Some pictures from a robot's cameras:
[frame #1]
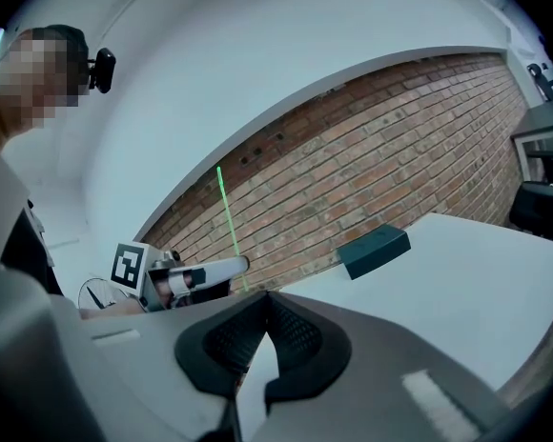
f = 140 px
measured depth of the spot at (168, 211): 78.9 cm
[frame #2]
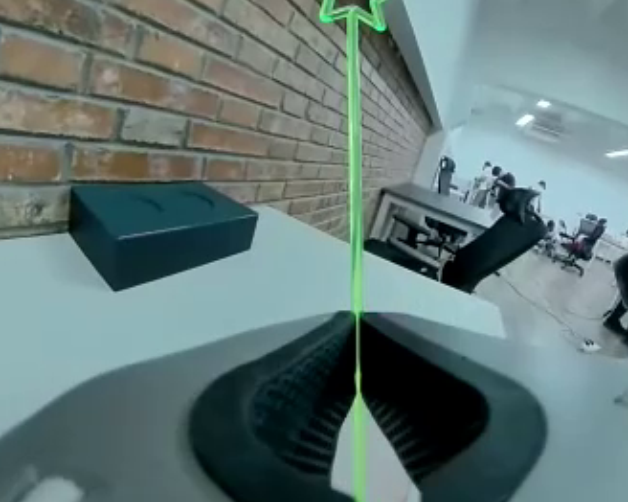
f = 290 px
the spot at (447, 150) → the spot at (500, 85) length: 99.7 cm
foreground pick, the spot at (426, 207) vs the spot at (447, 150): the spot at (426, 207)
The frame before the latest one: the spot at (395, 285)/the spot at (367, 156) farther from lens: the spot at (367, 156)
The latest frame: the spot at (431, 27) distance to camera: 91.0 cm
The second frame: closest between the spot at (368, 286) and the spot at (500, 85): the spot at (368, 286)
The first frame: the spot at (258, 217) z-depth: 65.9 cm
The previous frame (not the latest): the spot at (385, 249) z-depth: 41.7 cm
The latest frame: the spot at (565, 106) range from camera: 205.5 cm
